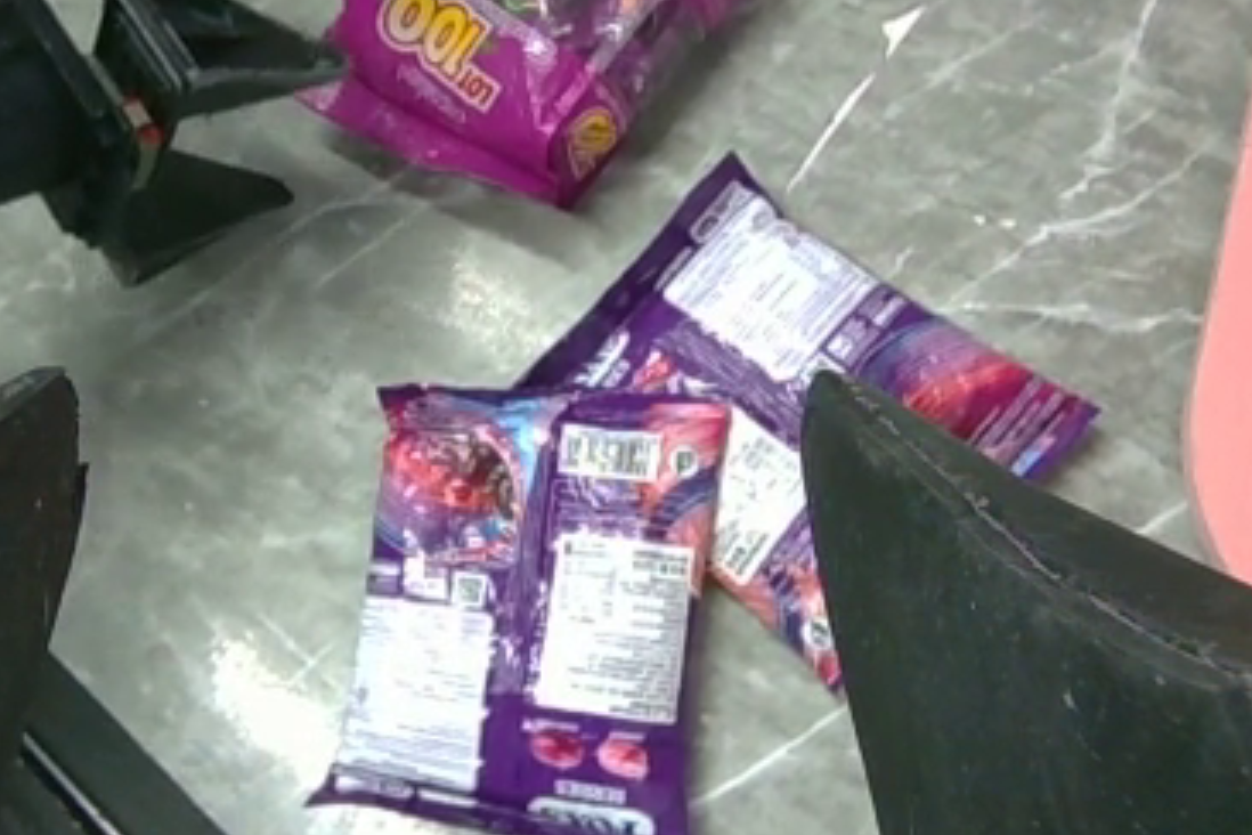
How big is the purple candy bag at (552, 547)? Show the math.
True span ≈ 15.5 cm
Edges: (501, 832), (581, 394)
Span in pixels = √((581 - 501)² + (832 - 394)²) = 445 px
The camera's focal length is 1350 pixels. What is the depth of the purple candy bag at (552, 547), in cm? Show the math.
Distance = focal length · true span / span in pixels = 1350 · 15.5 / 445 = 47.0 cm
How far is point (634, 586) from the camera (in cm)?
46.8
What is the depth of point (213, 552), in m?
0.551
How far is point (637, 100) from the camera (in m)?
0.538
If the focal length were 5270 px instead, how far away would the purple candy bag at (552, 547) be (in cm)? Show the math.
Distance = focal length · true span / span in pixels = 5270 · 15.5 / 445 = 183.6 cm
